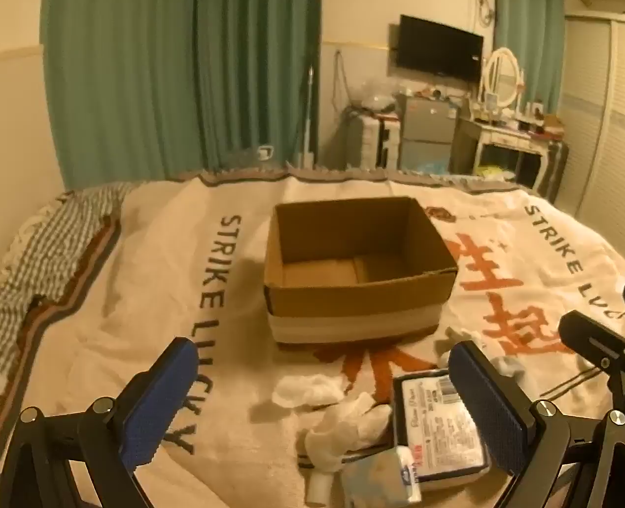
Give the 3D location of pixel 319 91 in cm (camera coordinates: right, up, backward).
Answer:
(4.3, 118.9, -200.4)

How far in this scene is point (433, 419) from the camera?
22.6 cm

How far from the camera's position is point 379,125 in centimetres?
175.2

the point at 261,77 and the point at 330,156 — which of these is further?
the point at 330,156

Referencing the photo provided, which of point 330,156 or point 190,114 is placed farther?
point 330,156

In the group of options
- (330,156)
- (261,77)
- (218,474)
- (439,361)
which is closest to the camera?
(218,474)

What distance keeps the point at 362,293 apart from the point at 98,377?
31.6 cm

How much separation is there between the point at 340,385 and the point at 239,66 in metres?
2.259

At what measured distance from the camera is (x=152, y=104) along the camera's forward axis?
4.163ft

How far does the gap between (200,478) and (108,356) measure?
0.603 ft

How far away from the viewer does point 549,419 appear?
5.4 cm

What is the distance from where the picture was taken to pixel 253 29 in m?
1.721

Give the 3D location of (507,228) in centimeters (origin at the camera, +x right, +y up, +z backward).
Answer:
(43.7, 5.8, -58.1)

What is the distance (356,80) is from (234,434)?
7.414 ft

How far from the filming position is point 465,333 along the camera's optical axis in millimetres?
338

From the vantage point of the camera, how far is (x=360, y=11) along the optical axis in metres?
1.655

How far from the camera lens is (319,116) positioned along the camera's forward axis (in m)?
2.112

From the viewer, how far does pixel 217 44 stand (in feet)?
5.709

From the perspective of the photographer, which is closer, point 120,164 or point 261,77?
point 120,164

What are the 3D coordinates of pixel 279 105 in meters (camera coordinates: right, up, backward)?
(-0.251, 1.114, -2.093)

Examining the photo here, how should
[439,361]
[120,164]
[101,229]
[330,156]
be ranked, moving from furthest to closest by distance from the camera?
[330,156], [120,164], [101,229], [439,361]

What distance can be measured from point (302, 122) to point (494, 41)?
1768mm

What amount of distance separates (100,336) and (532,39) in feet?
10.304
